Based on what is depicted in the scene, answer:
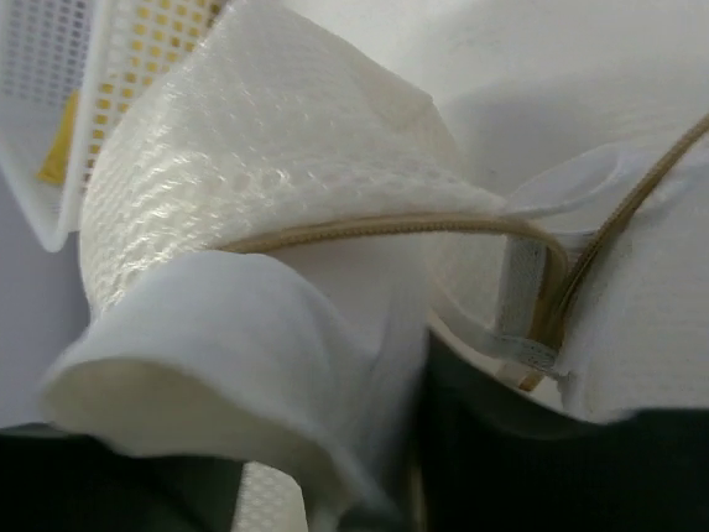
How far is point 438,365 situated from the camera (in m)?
0.104

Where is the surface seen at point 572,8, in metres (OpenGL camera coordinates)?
(0.087, 0.103, -0.194)

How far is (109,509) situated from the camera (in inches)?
2.34

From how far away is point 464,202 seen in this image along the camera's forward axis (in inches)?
4.44

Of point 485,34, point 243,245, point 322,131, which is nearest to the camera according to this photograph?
point 243,245

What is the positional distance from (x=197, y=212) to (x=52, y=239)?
0.305 metres

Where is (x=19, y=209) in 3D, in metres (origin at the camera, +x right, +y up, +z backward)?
(-0.411, 0.069, -0.587)

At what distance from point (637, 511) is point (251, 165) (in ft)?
0.303

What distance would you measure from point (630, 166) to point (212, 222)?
0.477ft

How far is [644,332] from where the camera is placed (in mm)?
169

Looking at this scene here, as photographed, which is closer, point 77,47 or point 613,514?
point 613,514

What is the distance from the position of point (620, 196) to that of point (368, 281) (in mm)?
111

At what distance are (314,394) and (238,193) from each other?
1.82 inches

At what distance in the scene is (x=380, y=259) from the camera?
0.111 meters

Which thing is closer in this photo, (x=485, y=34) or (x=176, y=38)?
(x=485, y=34)

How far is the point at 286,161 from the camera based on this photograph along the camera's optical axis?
0.107m

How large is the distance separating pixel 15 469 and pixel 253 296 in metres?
0.038

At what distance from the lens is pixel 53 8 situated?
0.530 m

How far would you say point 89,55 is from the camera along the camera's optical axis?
29.1cm

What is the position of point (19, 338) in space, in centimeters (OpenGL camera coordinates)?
(-40.2, -8.7, -57.3)

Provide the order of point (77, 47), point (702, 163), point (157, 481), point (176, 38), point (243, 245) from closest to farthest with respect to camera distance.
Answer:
point (157, 481) → point (243, 245) → point (702, 163) → point (176, 38) → point (77, 47)

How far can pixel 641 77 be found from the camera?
17.6 cm

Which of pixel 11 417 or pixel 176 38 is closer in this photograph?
pixel 176 38
